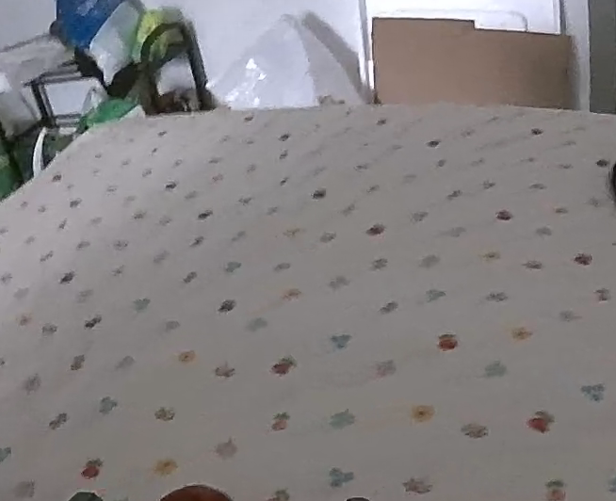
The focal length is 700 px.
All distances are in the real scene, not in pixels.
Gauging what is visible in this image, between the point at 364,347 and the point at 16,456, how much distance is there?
0.413 ft

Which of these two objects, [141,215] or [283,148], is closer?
[141,215]

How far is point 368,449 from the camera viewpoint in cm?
20.1

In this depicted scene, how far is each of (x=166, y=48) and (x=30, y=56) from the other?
0.400 m

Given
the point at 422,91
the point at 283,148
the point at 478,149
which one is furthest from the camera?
the point at 422,91

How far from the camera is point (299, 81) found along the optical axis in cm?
148.3

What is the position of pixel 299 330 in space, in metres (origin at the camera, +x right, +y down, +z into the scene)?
(-0.003, 0.028, 0.253)

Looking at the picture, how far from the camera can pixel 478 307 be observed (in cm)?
24.8

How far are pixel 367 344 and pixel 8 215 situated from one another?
24.8 cm

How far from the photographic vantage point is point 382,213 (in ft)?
1.024

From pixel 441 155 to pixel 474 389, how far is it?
0.542 feet

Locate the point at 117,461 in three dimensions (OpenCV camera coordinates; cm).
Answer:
(-6.0, 6.7, 21.1)

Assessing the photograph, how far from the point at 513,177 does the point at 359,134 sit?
99 mm

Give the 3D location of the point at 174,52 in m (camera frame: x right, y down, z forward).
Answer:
(-0.330, -0.517, 1.748)

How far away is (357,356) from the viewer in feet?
0.774

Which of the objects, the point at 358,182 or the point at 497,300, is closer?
the point at 497,300

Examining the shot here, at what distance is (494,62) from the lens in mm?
1453

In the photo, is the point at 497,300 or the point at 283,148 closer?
the point at 497,300

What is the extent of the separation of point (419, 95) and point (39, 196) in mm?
1276

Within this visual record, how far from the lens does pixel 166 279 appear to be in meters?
0.297

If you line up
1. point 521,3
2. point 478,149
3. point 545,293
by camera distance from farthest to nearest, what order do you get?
point 521,3 > point 478,149 > point 545,293

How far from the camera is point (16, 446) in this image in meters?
0.223

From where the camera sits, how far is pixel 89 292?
299mm
